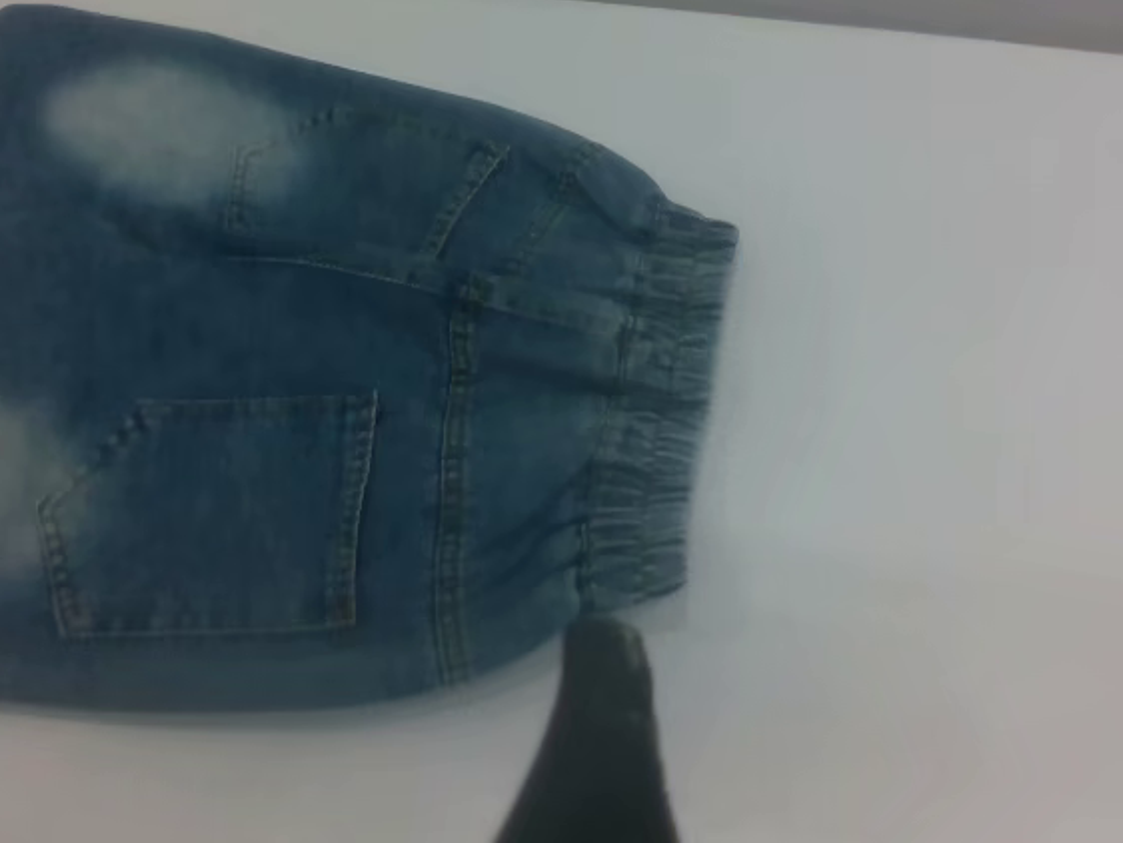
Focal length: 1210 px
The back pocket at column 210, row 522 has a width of 13.4 cm.
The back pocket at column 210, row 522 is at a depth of 50.9 cm.
